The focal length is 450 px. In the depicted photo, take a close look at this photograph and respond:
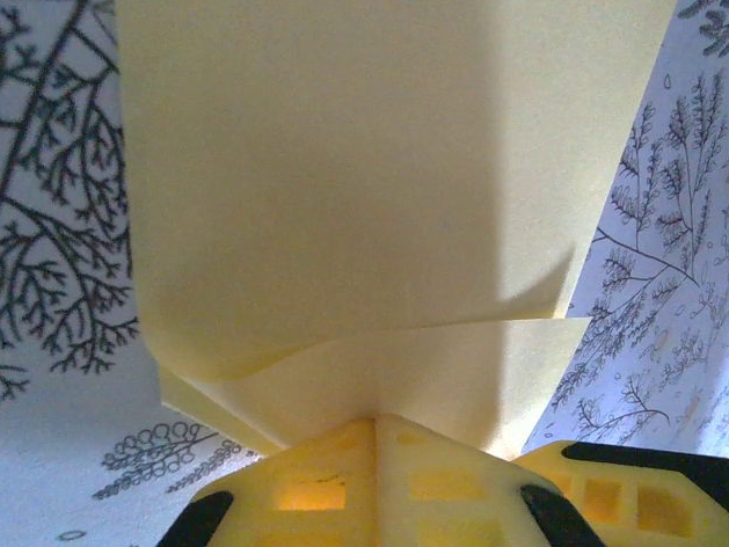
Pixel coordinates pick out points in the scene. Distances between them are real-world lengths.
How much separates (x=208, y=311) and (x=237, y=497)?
0.026 m

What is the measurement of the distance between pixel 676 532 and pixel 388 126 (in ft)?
0.329

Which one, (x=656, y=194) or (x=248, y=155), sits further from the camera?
(x=656, y=194)

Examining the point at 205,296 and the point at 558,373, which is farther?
the point at 558,373

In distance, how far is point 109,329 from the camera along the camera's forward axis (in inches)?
2.29

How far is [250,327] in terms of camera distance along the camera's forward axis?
0.069 metres

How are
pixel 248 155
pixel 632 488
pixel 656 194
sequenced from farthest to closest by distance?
pixel 656 194, pixel 632 488, pixel 248 155

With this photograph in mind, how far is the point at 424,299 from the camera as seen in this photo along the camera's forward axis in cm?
8.8

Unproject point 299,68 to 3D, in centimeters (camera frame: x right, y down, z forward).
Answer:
(-0.9, -2.7, 6.0)

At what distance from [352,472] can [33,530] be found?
0.147 feet

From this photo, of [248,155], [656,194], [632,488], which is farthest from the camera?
[656,194]

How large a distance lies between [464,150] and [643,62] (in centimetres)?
5.7

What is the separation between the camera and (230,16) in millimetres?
53

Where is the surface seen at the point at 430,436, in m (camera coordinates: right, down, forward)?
(0.012, 0.029, 0.079)

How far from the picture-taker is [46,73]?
4.6 cm

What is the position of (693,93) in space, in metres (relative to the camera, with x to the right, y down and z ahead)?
(0.088, -0.048, 0.119)

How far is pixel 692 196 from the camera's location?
0.141m

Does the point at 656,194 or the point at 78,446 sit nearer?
the point at 78,446

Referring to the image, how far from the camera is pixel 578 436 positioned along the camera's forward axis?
159 millimetres

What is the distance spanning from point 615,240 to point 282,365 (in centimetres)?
9.9

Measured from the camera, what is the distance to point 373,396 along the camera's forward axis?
9.0cm

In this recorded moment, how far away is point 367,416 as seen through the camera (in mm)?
90

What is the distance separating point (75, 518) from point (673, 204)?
6.44 inches
